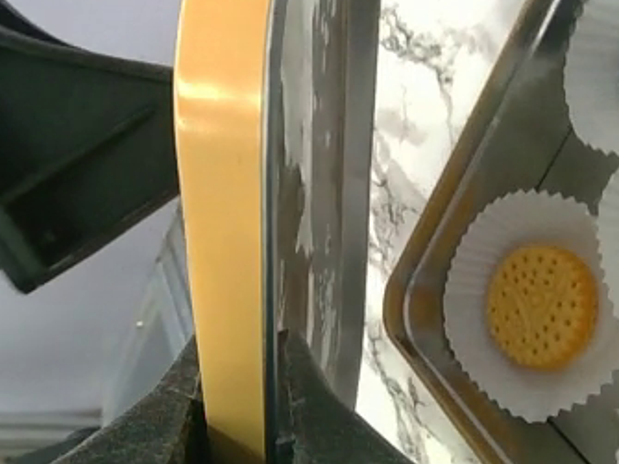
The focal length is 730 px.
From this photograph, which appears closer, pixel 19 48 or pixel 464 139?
pixel 19 48

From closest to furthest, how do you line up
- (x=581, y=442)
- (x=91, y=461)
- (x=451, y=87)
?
(x=91, y=461) < (x=581, y=442) < (x=451, y=87)

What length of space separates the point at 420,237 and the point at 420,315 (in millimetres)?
34

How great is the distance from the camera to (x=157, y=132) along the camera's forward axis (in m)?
0.20

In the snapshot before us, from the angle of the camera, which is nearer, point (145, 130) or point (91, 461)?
point (91, 461)

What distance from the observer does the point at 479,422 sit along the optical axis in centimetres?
28.2

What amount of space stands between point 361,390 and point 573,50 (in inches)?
8.20

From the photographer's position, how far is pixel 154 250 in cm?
68.2

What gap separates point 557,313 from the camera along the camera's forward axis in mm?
272

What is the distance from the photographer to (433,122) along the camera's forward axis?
0.38m

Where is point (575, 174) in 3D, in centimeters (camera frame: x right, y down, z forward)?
(10.0, -2.1, 27.6)

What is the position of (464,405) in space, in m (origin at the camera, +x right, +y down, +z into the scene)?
(0.062, 0.069, 0.288)

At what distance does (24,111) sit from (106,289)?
519mm

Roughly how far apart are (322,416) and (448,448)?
0.26 meters

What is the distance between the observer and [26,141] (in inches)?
7.47

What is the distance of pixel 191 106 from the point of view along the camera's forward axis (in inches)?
3.39

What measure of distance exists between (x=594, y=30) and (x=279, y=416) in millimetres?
225

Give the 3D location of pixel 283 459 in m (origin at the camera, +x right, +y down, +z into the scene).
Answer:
(-0.003, 0.027, 0.086)

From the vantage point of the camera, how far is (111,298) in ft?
2.28

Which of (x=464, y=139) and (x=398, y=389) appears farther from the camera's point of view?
(x=398, y=389)

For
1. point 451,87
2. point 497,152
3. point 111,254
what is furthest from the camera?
point 111,254

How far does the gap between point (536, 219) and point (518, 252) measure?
0.01 metres

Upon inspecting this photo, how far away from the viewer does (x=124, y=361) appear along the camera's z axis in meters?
0.73
